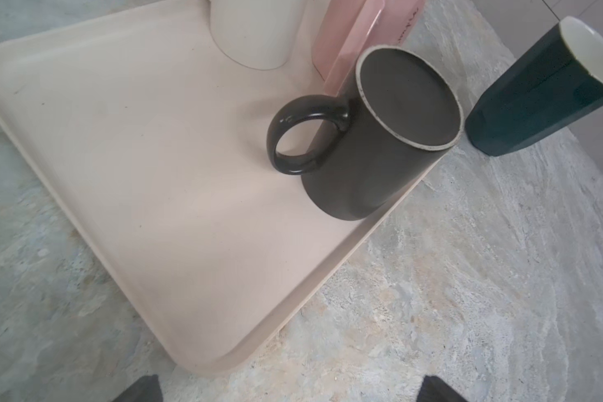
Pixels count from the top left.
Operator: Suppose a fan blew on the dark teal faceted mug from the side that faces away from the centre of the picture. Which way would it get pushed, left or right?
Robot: left
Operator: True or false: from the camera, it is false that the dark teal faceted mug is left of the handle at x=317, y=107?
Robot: true
